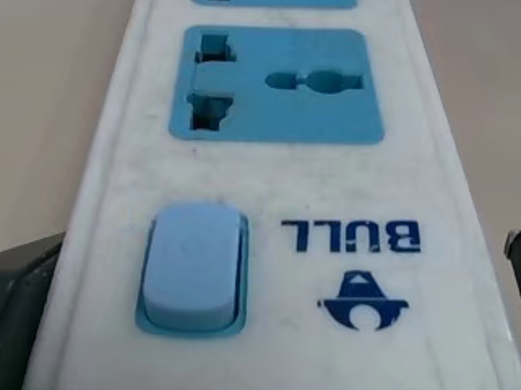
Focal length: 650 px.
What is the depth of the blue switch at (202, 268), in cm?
7.5
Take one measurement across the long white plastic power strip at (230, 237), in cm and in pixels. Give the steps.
Real span ≈ 5.8 cm
Edge pixels: (51, 293), (459, 167)
Apparent span = sqrt((459 - 51)^2 + (293 - 167)^2) = 427 px
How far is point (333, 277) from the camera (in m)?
0.08
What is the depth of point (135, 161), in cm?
9.2
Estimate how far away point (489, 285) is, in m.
0.08
